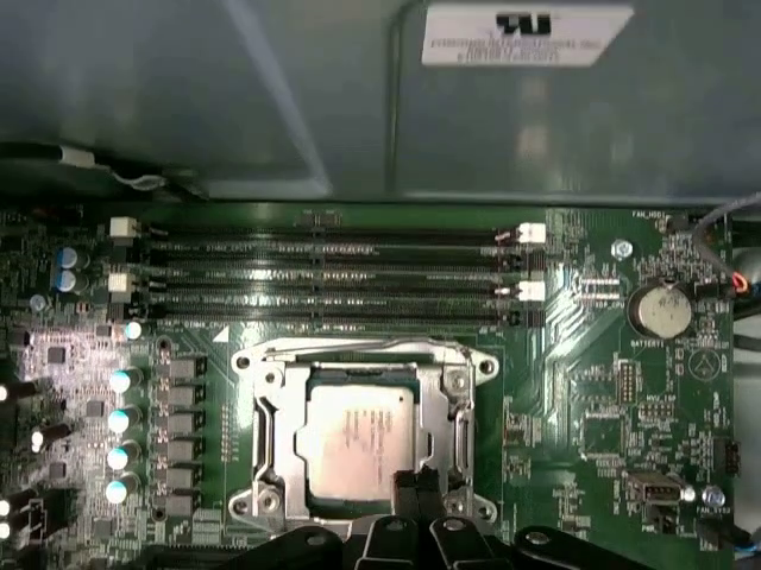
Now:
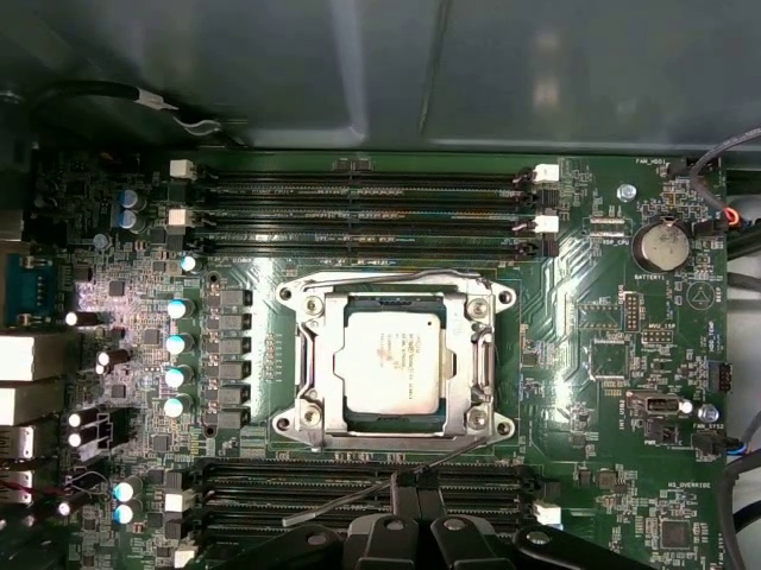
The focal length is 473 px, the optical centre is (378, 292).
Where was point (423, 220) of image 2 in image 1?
[396, 281]
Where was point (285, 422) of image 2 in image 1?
[243, 504]
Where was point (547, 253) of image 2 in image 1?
[532, 324]
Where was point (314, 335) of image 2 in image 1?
[274, 410]
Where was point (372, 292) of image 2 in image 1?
[338, 362]
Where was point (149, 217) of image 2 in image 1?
[93, 276]
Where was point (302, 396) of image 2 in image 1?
[260, 477]
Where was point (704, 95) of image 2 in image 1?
[709, 158]
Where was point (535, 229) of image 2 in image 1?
[519, 296]
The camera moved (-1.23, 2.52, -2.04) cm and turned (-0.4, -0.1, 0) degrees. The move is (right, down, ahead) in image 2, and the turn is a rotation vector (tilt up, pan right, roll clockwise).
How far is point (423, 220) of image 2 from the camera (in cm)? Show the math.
Match in image 1: (396, 281)
Lens distortion: small
Corrected for the turn = (396, 281) rotated by (0.4, 0.1, 0) degrees = (397, 278)
Disparity in y = 278 - 220 = 58 px
Pixels from centre = 278 - 292 = -14 px
Depth = (focal length * move down - pixels from centre * move ahead) / disparity = (473 * 2.52 - (-14) * (-2.04)) / 58 = (1191.96 - 28.56) / 58 = 1163.4 / 58 = 20.1 cm
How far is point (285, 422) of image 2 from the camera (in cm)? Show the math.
Match in image 1: (243, 504)
Lens distortion: small
Corrected for the turn = (243, 504) rotated by (0.4, 0.1, 0) degrees = (244, 500)
Disparity in y = 500 - 422 = 78 px
Pixels from centre = 500 - 292 = 208 px
Depth = (focal length * move down - pixels from centre * move ahead) / disparity = (473 * 2.52 - 208 * (-2.04)) / 78 = (1191.96 - (-424.32)) / 78 = 1616.28 / 78 = 20.7 cm
